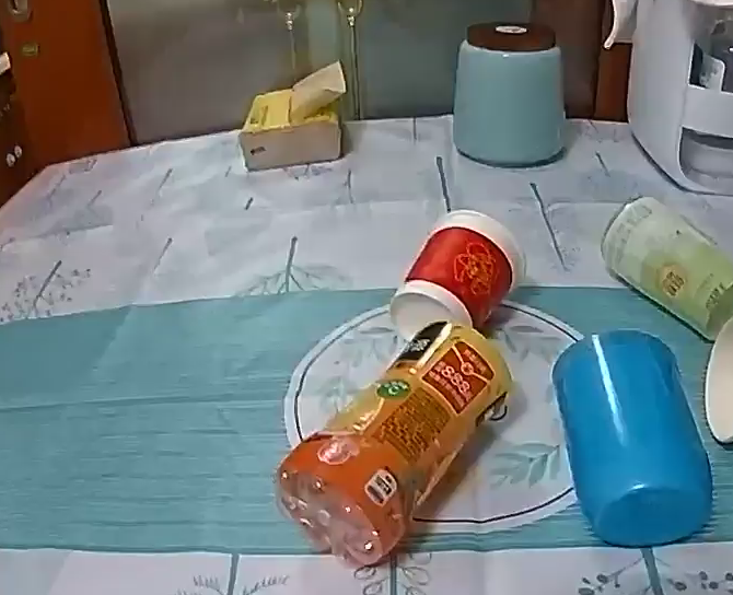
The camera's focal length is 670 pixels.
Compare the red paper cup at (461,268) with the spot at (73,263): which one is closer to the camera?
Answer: red paper cup at (461,268)
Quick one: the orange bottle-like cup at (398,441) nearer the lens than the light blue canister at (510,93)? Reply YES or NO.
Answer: YES.
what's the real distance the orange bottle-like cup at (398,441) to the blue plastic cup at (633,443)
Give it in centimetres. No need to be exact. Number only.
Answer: 11
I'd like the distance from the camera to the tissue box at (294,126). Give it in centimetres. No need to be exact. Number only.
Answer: 68
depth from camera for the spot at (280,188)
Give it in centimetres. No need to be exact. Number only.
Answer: 66
